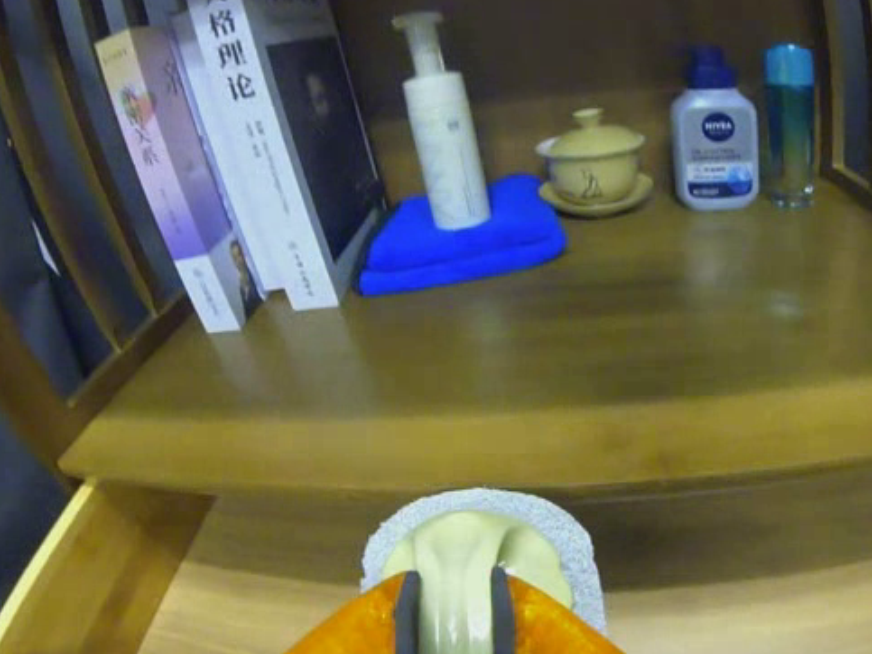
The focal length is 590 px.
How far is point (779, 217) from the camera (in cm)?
37.3
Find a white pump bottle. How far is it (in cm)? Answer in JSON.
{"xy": [432, 91], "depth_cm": 35.6}
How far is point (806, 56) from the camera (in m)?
0.306
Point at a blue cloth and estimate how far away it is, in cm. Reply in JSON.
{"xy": [425, 257], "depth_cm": 36.5}
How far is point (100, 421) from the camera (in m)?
0.302
